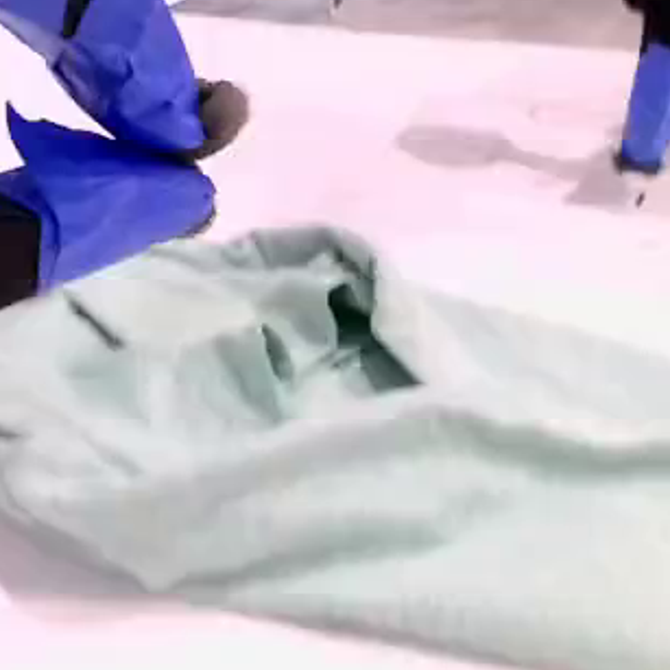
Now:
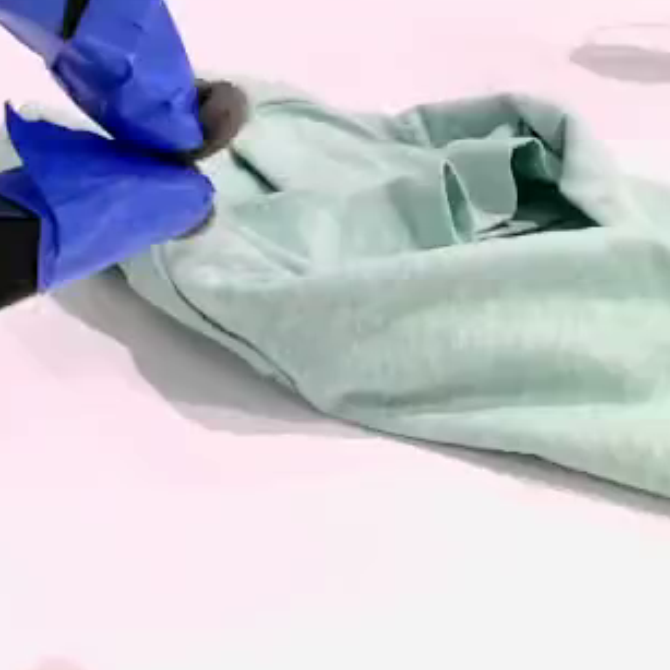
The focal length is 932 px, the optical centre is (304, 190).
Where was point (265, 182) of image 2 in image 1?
[105, 334]
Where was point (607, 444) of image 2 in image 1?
[406, 605]
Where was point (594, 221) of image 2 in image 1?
[397, 365]
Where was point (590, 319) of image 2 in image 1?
[389, 482]
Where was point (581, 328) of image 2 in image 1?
[382, 492]
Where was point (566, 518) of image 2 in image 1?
out of view
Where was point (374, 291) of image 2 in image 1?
[197, 484]
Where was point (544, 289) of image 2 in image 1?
[349, 459]
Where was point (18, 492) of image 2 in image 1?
out of view
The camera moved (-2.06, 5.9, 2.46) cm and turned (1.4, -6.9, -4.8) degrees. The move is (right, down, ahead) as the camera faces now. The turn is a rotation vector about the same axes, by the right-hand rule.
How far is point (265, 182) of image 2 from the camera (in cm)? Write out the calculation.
In image 1: (105, 334)
Lens distortion: too large to triangulate
Depth ~ 31.2 cm
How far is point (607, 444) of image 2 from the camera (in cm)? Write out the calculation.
In image 1: (406, 605)
Lens distortion: too large to triangulate
Depth ~ 19.4 cm
